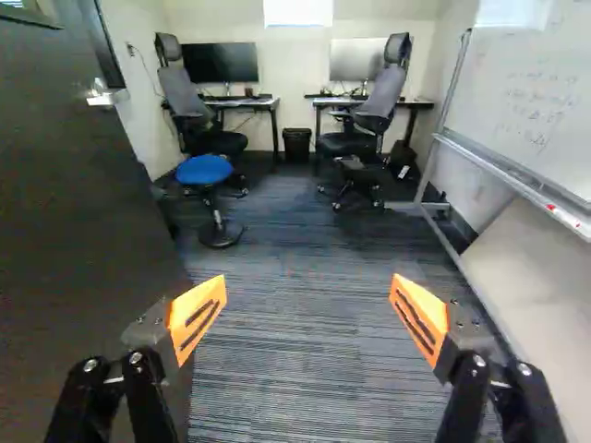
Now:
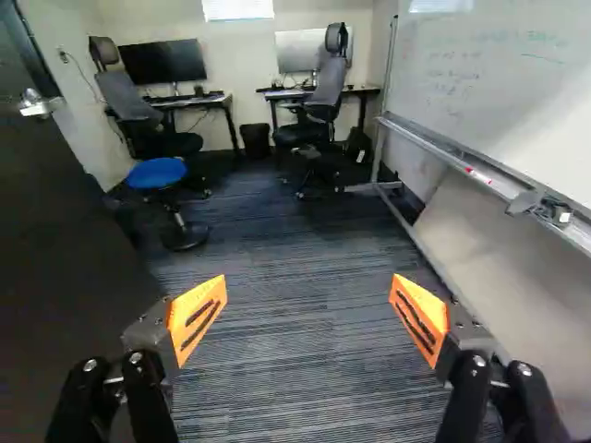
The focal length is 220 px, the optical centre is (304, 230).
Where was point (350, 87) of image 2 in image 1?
[402, 99]
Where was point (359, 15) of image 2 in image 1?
[421, 26]
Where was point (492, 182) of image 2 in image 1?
[581, 225]
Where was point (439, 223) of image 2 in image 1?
[494, 258]
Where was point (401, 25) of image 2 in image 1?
[475, 39]
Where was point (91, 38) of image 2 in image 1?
[158, 34]
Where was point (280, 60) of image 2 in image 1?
[332, 67]
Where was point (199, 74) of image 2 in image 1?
[252, 76]
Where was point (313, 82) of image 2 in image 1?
[363, 91]
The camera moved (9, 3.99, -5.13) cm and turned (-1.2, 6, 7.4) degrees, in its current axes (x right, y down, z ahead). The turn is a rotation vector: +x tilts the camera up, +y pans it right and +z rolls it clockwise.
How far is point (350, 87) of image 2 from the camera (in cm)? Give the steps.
Match in image 1: (402, 99)
Lens distortion: small
Corrected for the turn = (402, 99) rotated by (1.2, -6, -7.4) degrees = (359, 88)
Shift in x = 359 - 350 = 9 px, too small to triangulate
Depth ≈ 257.7 cm
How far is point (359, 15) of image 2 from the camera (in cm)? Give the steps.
Match in image 1: (421, 26)
Lens distortion: too large to triangulate
Depth ≈ 229.5 cm
